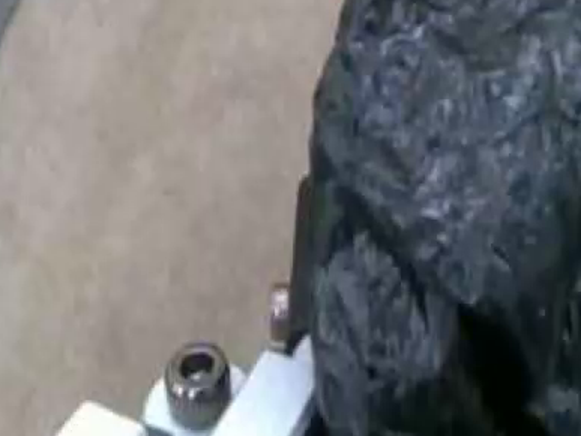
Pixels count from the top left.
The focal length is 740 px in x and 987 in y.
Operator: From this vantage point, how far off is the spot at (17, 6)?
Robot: about 65.4 cm
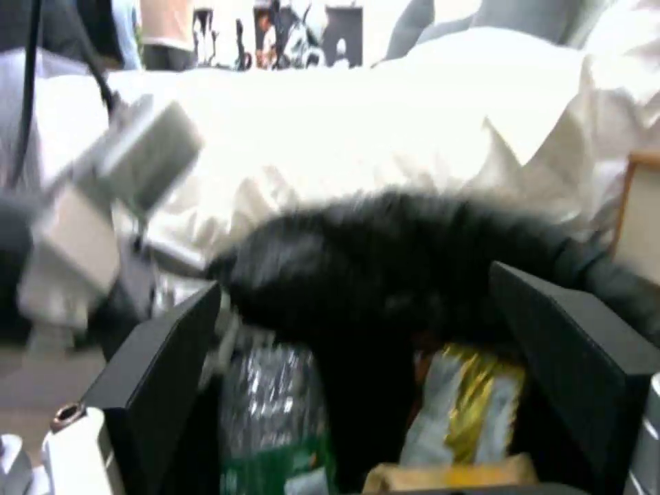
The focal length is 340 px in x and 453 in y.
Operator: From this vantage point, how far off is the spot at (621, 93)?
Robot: about 70.0 cm
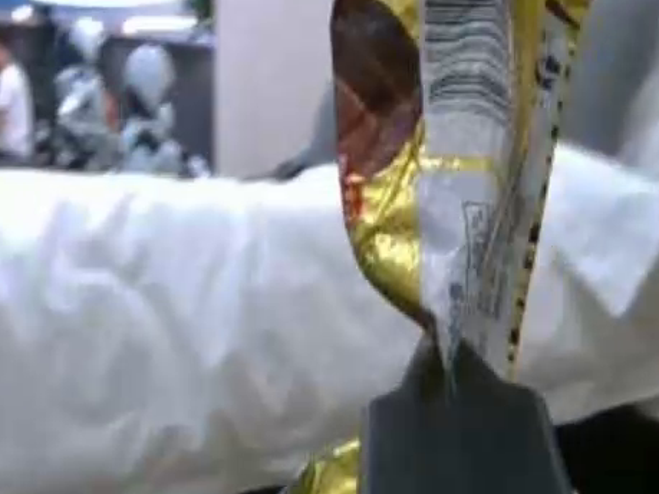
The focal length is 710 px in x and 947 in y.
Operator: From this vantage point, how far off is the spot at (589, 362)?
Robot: about 90.2 cm
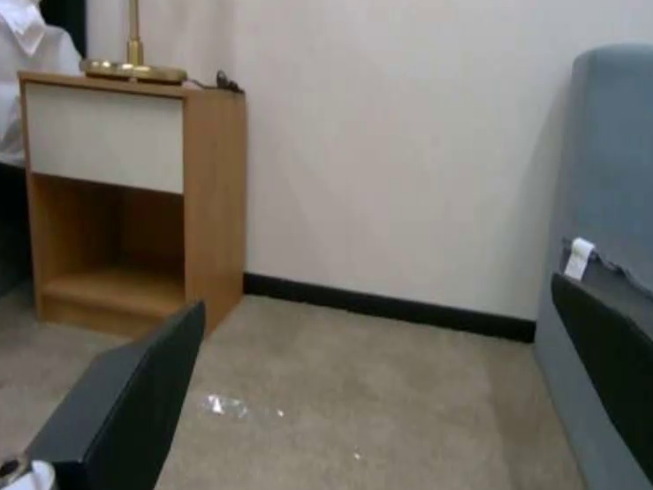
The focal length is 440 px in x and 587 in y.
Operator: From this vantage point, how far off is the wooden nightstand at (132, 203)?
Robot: about 128.8 cm
